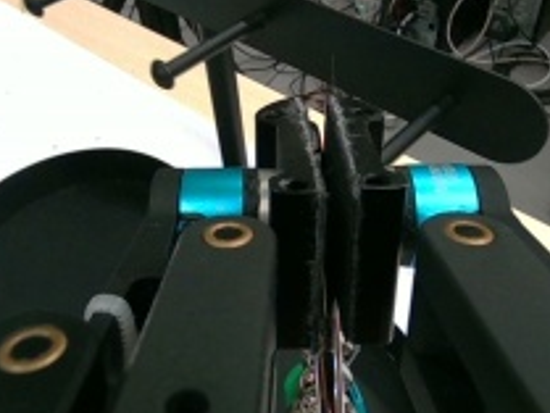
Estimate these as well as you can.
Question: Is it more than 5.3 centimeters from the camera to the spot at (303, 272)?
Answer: Yes.

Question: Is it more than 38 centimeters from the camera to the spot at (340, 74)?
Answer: No.

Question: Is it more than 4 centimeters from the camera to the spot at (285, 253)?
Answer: Yes.

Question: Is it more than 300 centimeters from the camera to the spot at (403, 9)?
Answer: No.

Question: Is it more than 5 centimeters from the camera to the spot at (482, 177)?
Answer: Yes.

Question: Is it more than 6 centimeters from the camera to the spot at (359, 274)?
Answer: Yes.

